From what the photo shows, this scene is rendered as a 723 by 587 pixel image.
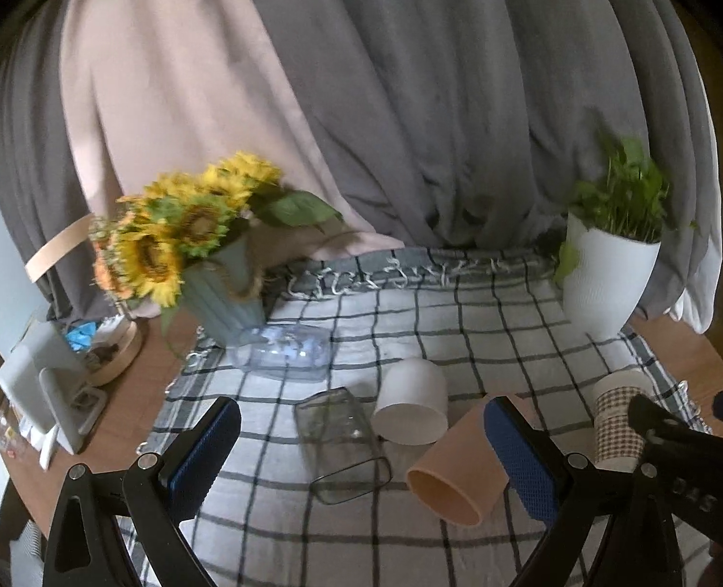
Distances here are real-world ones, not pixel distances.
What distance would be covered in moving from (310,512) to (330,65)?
51.2cm

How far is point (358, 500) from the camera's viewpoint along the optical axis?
215 mm

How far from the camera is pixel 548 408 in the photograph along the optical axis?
252 millimetres

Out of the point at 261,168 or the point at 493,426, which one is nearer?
the point at 493,426

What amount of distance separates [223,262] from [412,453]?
0.307 metres

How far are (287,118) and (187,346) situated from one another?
1.403ft

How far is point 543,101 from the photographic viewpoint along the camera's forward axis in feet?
1.047

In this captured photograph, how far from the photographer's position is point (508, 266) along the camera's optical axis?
0.460 m

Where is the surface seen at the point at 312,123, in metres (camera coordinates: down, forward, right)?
(-0.289, 0.439, -0.082)

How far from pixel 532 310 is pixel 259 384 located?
395 millimetres

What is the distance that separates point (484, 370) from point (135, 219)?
1.445 ft

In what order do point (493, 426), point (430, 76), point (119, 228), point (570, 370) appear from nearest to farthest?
point (493, 426), point (119, 228), point (570, 370), point (430, 76)

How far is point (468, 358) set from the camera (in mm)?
336

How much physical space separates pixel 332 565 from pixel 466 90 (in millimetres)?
558

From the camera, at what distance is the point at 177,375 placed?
0.389m

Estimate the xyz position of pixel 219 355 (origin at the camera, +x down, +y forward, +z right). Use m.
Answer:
(0.093, 0.416, -0.221)

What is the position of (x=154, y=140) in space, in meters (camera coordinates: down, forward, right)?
(-0.266, 0.360, -0.346)

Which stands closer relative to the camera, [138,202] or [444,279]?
[138,202]

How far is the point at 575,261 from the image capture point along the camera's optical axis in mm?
270

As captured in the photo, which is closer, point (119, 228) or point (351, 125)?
point (119, 228)

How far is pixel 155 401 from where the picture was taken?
0.352 m

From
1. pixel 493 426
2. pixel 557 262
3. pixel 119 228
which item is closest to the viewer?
pixel 493 426

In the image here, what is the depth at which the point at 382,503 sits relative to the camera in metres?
0.210
